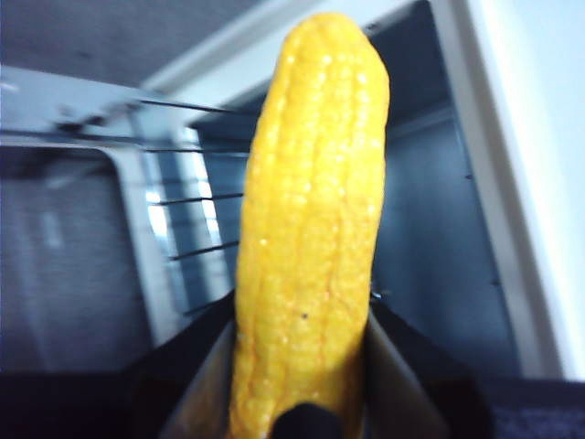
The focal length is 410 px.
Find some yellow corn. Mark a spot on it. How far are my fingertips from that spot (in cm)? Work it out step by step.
Where the fingertips would meet: at (299, 297), depth: about 13.4 cm
Yellow corn: at (313, 191), depth: about 9.5 cm
Forward = object depth - fingertip depth = 9.5 - 13.4 = -3.9 cm
Right of the fingertips: about 0.3 cm
Down from the fingertips: about -3.2 cm
Straight-line distance = sqrt(forward^2 + right^2 + down^2) = sqrt((-3.9)^2 + 0.3^2 + (-3.2)^2) = 5.1 cm
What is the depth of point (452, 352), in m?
0.410
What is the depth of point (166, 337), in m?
0.235
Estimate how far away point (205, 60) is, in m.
0.217
